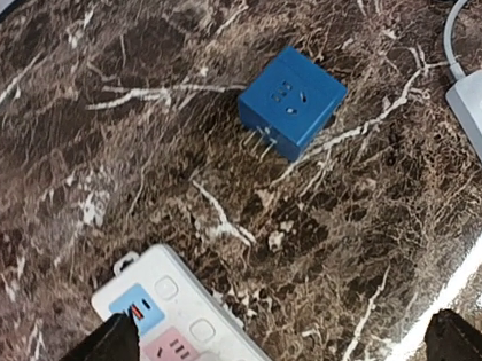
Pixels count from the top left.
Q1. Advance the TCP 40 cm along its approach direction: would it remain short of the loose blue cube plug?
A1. no

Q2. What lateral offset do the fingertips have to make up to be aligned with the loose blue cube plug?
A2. Roughly 0.5 cm to the right for the loose blue cube plug.

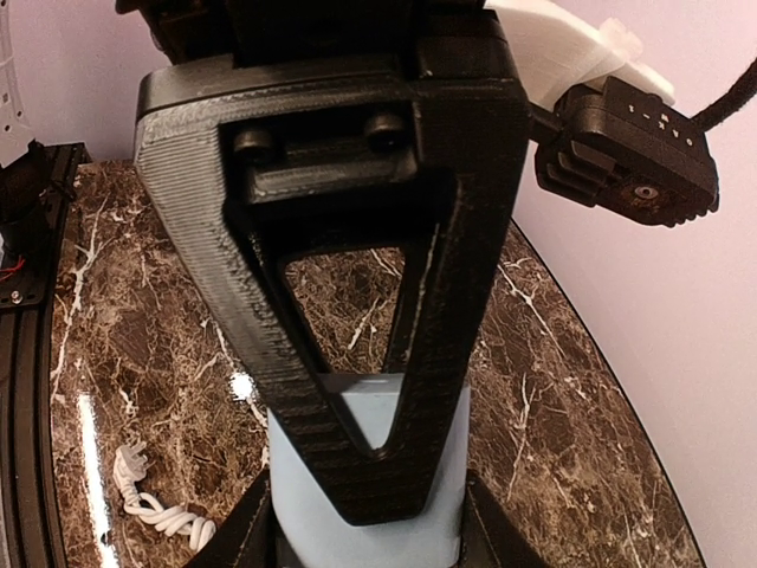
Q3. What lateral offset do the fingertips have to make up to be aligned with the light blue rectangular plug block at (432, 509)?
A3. Roughly 1.3 cm to the right for the light blue rectangular plug block at (432, 509).

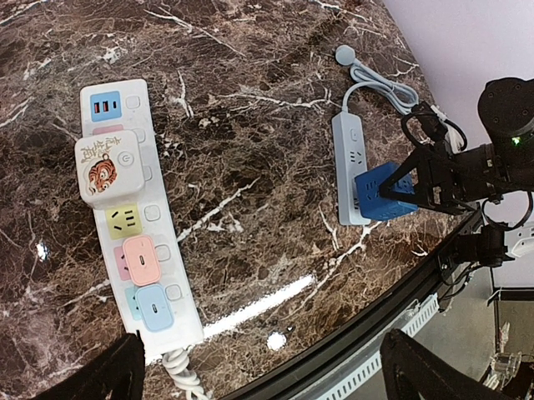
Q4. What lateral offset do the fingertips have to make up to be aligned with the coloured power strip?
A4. Roughly 10.8 cm to the left for the coloured power strip.

